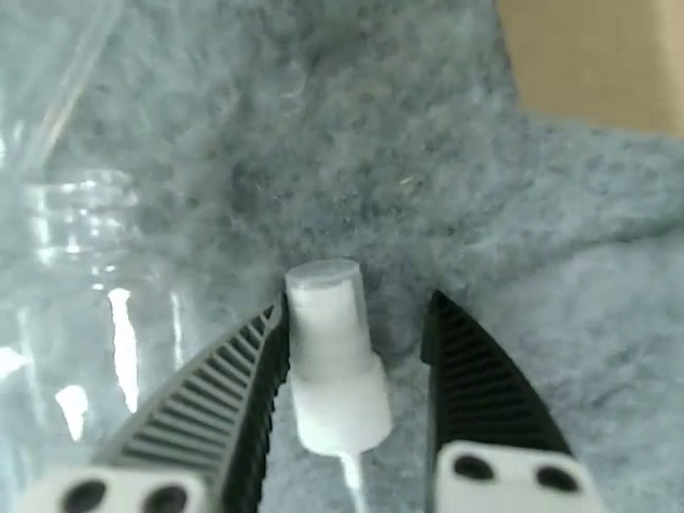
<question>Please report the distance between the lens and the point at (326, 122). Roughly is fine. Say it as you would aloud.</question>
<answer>eleven centimetres</answer>
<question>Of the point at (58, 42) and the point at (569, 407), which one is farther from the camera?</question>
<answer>the point at (569, 407)</answer>
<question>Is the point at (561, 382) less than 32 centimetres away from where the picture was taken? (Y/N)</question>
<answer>Y</answer>
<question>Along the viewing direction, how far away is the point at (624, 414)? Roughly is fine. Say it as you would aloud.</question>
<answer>thirteen centimetres</answer>
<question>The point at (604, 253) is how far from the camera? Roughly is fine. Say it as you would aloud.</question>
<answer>twelve centimetres</answer>
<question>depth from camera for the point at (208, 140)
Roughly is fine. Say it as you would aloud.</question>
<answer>eleven centimetres</answer>
